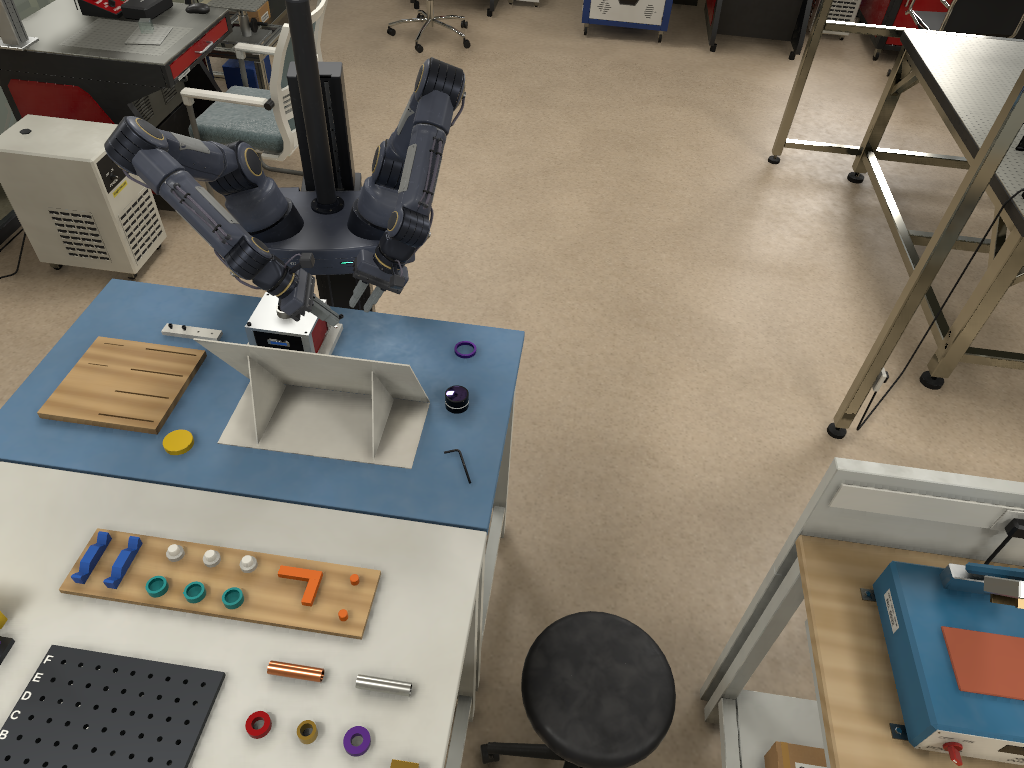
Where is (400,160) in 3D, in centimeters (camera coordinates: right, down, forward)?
(-26.8, -53.8, 176.5)

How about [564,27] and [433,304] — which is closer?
[433,304]

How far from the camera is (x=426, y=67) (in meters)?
1.496

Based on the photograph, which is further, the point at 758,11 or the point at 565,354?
the point at 758,11

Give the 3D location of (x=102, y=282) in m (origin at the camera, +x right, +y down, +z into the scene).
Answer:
(-1.815, -0.450, 3.252)

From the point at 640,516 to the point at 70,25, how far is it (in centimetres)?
325.7

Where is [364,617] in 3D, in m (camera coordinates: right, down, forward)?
(-0.260, 0.412, 1.294)

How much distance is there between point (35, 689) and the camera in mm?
1181

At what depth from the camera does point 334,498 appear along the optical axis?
1.481 m

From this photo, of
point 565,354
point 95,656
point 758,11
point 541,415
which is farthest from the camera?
point 758,11

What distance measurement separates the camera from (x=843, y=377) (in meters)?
3.056

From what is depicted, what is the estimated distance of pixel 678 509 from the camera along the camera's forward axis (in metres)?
2.549

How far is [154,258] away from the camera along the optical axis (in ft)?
11.122

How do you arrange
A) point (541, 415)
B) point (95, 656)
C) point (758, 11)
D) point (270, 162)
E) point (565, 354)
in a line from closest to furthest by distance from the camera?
point (95, 656) < point (541, 415) < point (565, 354) < point (270, 162) < point (758, 11)

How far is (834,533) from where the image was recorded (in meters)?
1.462

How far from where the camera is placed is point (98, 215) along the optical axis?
9.881 feet

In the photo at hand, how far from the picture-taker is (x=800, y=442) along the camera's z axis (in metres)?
2.793

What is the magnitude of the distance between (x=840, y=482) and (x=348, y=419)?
1.011 metres

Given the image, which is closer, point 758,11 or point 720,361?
point 720,361

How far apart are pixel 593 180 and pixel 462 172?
2.388 ft

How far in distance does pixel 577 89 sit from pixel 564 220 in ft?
5.186

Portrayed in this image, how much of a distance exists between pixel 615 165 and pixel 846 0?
282.3cm

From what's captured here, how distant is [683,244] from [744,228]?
15.17 inches
